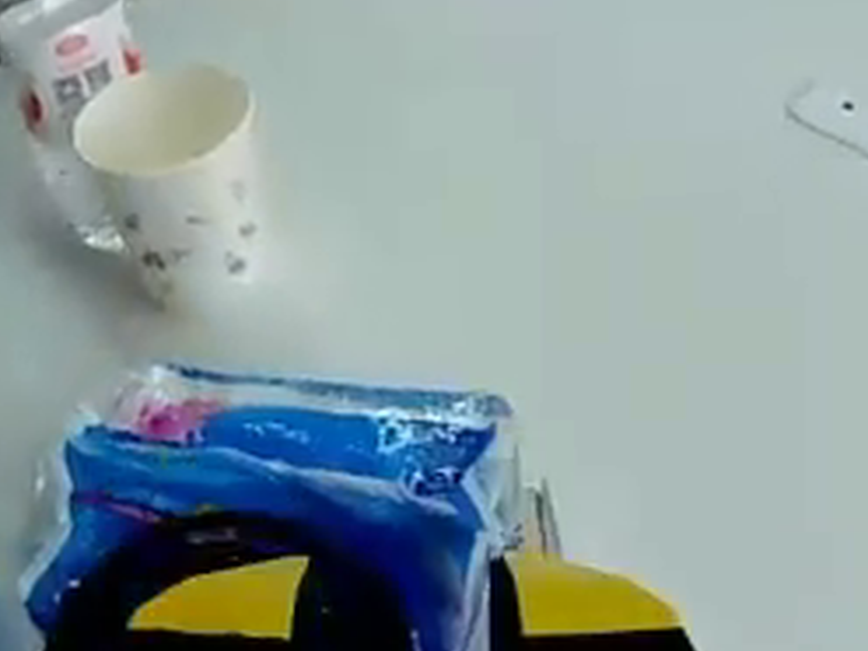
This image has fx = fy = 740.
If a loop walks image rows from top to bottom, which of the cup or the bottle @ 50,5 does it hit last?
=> The cup
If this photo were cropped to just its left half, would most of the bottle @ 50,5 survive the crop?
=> Yes
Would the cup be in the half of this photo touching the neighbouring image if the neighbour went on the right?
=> No
